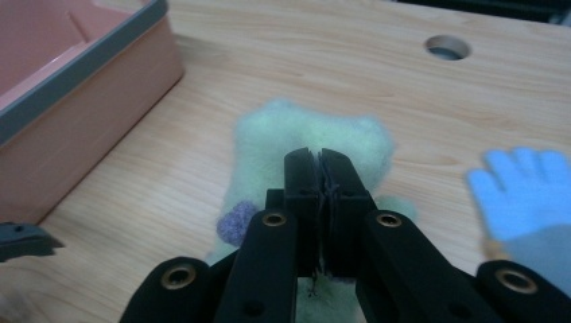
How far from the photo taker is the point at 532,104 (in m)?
0.28

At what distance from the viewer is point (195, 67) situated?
13.30 inches

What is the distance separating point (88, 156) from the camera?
0.25m

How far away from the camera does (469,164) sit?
0.24 meters

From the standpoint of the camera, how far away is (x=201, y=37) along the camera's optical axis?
374 mm

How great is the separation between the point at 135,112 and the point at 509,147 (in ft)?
1.12

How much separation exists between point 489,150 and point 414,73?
4.41 inches

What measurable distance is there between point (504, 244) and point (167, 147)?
276mm

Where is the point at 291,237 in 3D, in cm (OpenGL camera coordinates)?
(0.2, -1.7, -6.5)

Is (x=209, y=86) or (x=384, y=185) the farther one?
(x=209, y=86)

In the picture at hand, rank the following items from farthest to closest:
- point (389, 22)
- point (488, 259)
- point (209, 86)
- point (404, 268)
point (389, 22), point (209, 86), point (488, 259), point (404, 268)

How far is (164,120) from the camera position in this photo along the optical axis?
0.955 ft

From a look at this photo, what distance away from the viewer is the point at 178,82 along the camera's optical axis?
0.32 m

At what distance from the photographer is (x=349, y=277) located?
0.08m

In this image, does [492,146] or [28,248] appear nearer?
[28,248]

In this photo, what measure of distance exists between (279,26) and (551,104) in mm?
304

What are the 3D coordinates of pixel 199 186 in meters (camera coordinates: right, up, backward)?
(-0.071, -0.020, -0.245)

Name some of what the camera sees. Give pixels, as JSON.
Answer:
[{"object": "small purple bobble", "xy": [236, 224]}]
